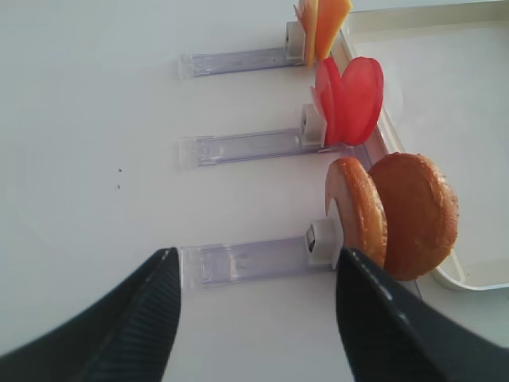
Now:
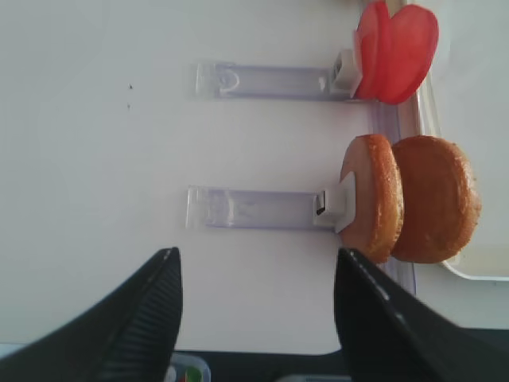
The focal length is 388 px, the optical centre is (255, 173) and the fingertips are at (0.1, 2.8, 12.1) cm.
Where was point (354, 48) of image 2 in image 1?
[314, 102]
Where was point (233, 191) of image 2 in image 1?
[226, 246]
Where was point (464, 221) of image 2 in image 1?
[445, 214]
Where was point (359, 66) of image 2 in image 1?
[322, 115]
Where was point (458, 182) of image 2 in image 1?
[429, 179]
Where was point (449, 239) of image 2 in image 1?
[437, 235]
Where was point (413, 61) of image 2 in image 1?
[367, 100]
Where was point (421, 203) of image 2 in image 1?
[402, 213]
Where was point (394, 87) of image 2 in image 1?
[356, 127]
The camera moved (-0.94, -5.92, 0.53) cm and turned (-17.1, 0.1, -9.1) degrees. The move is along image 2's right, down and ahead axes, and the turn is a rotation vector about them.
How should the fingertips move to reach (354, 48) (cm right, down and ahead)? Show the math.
In image 1: (314, 102)
Lens distortion: small
Corrected for the turn = (314, 102) rotated by (17.1, -0.1, 9.1) degrees = (341, -16)
Shift in y = -16 - 48 = -64 px
Pixels from centre = -16 - 173 = -189 px
Depth = (focal length · move down - pixels from centre · move ahead) / shift = (388 · (-5.92) - (-189) · 0.53) / (-64) = (-2296.96 - (-100.17)) / (-64) = -2196.79 / (-64) = 34.3 cm
Right of the camera = (x - centre x) · depth / focal length = (354 - 255) · 34.3 / 388 = 8.8 cm
Down from the camera = (y - centre y) · depth / focal length = (48 - 173) · 34.3 / 388 = -11.1 cm
From the fingertips = (right, down, depth) - fingertips = (8.8, -11.1, 34.3) - (0.1, 2.8, 12.1) = (8.7, -13.9, 22.2) cm
Would the fingertips close on that exact spot? no
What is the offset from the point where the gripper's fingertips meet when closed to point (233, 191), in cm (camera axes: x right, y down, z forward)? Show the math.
In image 1: (226, 246)
Lens distortion: small
Corrected for the turn = (226, 246) rotated by (17.1, -0.1, 9.1) degrees = (224, 124)
Shift in y = 124 - 191 = -67 px
Pixels from centre = 124 - 173 = -49 px
Depth = (focal length · move down - pixels from centre · move ahead) / shift = (388 · (-5.92) - (-49) · 0.53) / (-67) = (-2296.96 - (-25.97)) / (-67) = -2270.99 / (-67) = 33.9 cm
Right of the camera = (x - centre x) · depth / focal length = (233 - 255) · 33.9 / 388 = -1.9 cm
Down from the camera = (y - centre y) · depth / focal length = (191 - 173) · 33.9 / 388 = 1.6 cm
From the fingertips = (right, down, depth) - fingertips = (-1.9, 1.6, 33.9) - (0.1, 2.8, 12.1) = (-2.0, -1.2, 21.8) cm
Would the fingertips close on that exact spot? no
